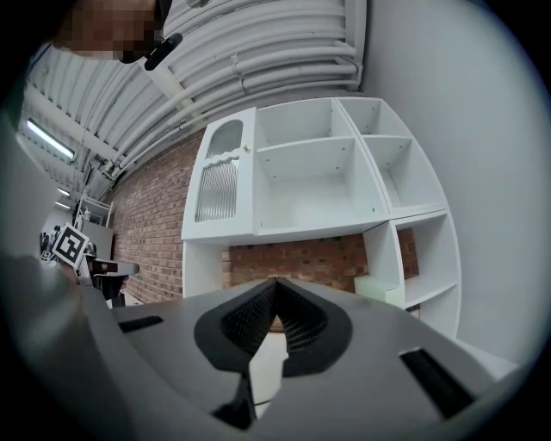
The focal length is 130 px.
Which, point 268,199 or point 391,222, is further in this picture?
point 268,199

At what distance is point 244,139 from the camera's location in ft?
1.61

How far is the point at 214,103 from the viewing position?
1.00 meters

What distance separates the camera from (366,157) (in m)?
0.38

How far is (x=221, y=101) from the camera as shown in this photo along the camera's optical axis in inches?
38.93

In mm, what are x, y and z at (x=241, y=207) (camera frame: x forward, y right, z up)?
(400, -109, 26)

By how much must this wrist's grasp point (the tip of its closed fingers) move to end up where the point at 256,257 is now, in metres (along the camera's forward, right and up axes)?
(0.573, -0.097, -0.172)

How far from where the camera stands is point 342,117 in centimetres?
46.3

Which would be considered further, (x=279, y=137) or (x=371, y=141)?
(x=279, y=137)

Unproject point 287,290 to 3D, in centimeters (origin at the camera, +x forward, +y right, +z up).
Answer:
(9.0, 0.9, -5.7)

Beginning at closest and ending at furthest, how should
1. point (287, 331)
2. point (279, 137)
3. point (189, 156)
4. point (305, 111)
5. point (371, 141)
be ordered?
point (287, 331), point (371, 141), point (305, 111), point (279, 137), point (189, 156)

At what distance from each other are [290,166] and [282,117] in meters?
0.32

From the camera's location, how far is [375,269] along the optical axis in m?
0.40

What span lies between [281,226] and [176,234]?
834mm

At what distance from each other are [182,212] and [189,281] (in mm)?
701

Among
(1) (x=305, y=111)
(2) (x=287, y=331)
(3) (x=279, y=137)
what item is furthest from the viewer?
(3) (x=279, y=137)

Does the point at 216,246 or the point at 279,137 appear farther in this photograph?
the point at 279,137

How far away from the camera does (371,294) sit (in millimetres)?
319

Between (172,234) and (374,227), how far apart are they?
1273 millimetres

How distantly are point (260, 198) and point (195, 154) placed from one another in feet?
3.59

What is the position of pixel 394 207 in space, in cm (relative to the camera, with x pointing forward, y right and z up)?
(52.8, 60.5, 4.3)

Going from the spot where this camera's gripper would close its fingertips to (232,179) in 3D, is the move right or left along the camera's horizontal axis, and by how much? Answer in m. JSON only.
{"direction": "left", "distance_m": 0.150}

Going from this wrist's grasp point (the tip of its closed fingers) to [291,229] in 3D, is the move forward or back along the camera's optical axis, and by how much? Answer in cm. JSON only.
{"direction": "forward", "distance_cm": 26.1}

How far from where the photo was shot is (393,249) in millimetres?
293

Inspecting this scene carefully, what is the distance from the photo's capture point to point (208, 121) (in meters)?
1.20

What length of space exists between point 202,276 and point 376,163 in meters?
0.98

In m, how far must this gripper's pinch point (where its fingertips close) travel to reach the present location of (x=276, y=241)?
0.45
